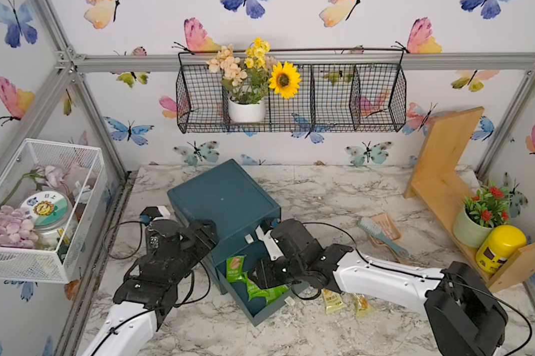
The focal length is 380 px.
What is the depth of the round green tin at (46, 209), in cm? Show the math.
Opposite edges: (20, 209), (71, 209)
True size ≈ 8.5 cm
Apparent size = 71 − 20 = 51 px
Depth = focal length × true size / apparent size = 380 × 8.5 / 51 = 63.3 cm
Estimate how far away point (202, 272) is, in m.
1.00
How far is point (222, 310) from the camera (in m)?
0.94
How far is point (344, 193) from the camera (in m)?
1.18
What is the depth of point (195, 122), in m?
0.99
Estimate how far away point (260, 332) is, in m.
0.90
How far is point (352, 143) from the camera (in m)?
1.20
